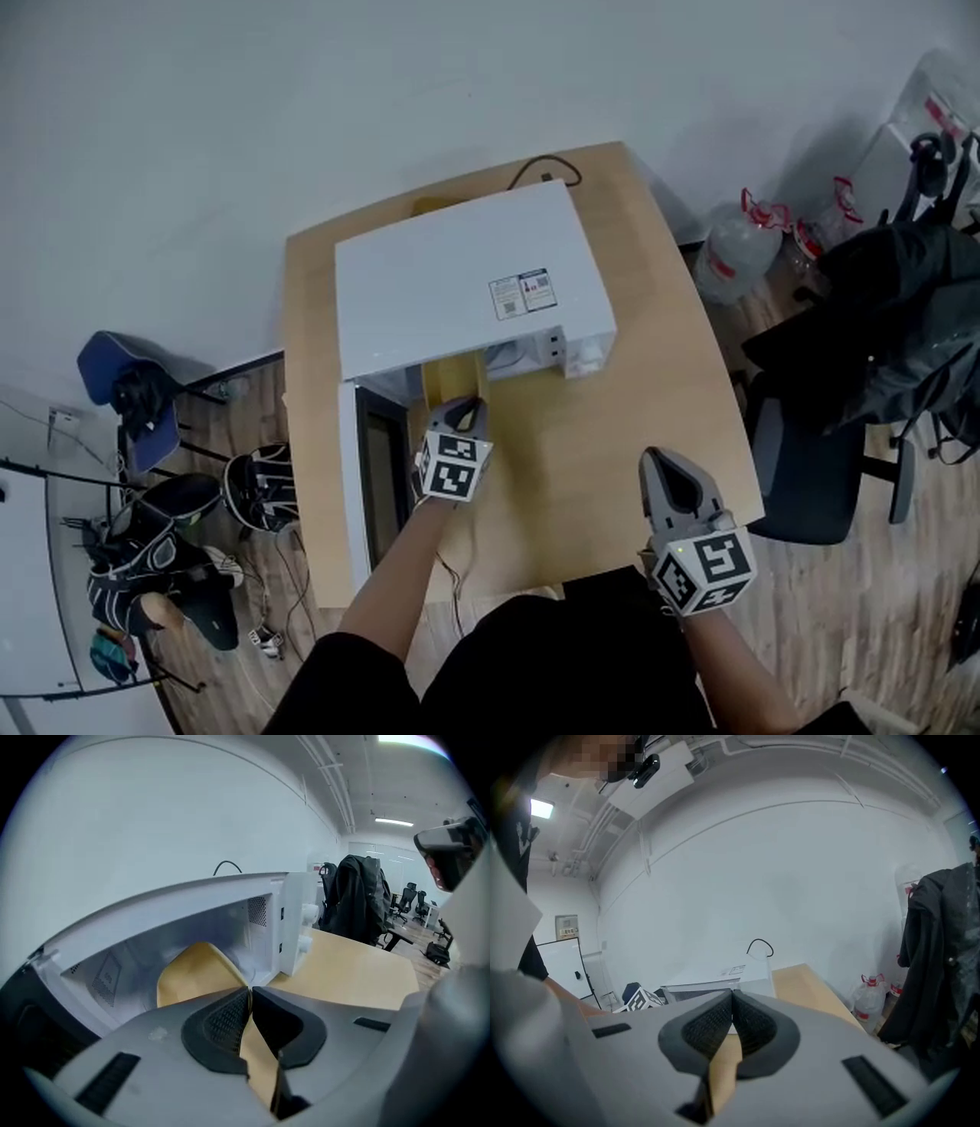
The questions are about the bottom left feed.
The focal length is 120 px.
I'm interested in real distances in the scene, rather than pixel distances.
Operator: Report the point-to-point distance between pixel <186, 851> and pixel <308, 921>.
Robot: 0.639 metres.
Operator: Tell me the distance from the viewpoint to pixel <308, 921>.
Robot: 0.211 metres.
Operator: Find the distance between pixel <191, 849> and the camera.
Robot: 0.499 metres.
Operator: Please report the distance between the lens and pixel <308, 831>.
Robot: 1.209 metres.
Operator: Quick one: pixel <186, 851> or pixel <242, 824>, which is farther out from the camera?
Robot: Pixel <242, 824>.
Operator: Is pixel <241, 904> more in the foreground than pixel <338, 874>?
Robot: Yes.
